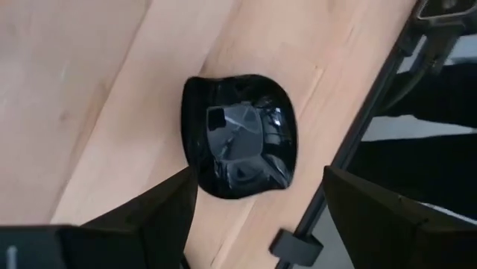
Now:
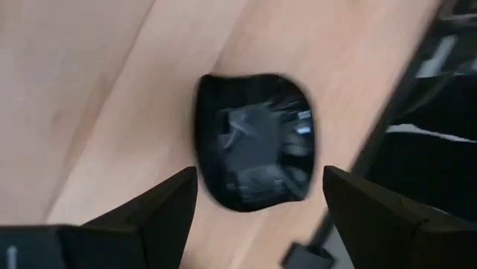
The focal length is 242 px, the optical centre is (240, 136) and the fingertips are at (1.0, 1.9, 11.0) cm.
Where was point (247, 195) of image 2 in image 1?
[234, 183]
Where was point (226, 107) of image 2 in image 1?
[212, 106]
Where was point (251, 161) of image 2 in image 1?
[237, 154]
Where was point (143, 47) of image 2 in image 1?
[138, 52]
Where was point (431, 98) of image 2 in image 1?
[410, 92]
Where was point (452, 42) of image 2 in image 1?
[424, 42]
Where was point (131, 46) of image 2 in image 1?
[127, 52]
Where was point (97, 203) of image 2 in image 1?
[100, 192]
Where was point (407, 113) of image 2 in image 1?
[387, 107]
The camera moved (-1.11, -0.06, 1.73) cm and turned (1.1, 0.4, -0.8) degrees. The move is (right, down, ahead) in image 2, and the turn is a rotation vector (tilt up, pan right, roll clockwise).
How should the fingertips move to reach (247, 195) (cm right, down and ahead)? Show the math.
In image 1: (234, 183)
Lens distortion: small, but the parallax is too slight for a reliable depth
Estimated depth ≈ 15.6 cm
Right of the camera = (x - centre x) * depth / focal length = (247 - 240) * 15.6 / 242 = 0.5 cm
Down from the camera = (y - centre y) * depth / focal length = (195 - 136) * 15.6 / 242 = 3.8 cm
Offset = (right, down, depth) - fingertips = (0.5, 3.8, 15.6) - (1.0, 1.9, 11.0) = (-0.5, 1.9, 4.6) cm
Is that point where the fingertips would close? no
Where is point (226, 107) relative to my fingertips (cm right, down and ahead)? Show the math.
In image 1: (212, 106)
Lens distortion: small
Corrected for the turn = (212, 106) rotated by (-1.1, -0.4, 0.8) degrees = (211, 110)
Disparity in x = 211 - 226 = -15 px
Pixels from centre = 211 - 240 = -29 px
Depth = (focal length * move right - pixels from centre * move ahead) / disparity = (242 * (-1.11) - (-29) * 1.73) / (-15) = (-268.62 - (-50.17)) / (-15) = -218.45 / (-15) = 14.6 cm
Right of the camera = (x - centre x) * depth / focal length = (226 - 240) * 14.6 / 242 = -0.8 cm
Down from the camera = (y - centre y) * depth / focal length = (107 - 136) * 14.6 / 242 = -1.7 cm
Offset = (right, down, depth) - fingertips = (-0.8, -1.7, 14.6) - (1.0, 1.9, 11.0) = (-1.8, -3.6, 3.6) cm
Is that point where the fingertips would close? no
